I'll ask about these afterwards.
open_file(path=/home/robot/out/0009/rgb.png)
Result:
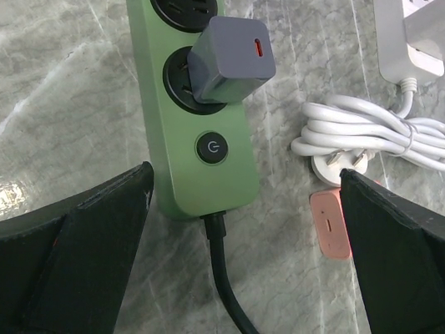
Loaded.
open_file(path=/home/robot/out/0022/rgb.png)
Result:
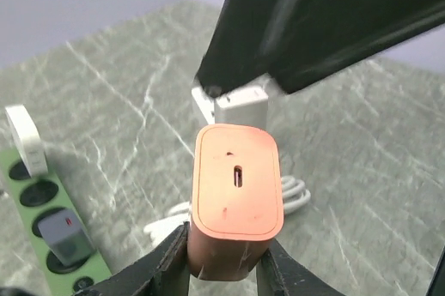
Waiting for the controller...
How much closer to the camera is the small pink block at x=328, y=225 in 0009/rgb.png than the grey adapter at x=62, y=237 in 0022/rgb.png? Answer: 5.1 centimeters
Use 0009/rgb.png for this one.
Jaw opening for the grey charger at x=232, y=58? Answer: 4.2 centimeters
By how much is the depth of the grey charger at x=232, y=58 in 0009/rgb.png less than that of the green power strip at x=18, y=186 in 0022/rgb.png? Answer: 20.6 centimeters
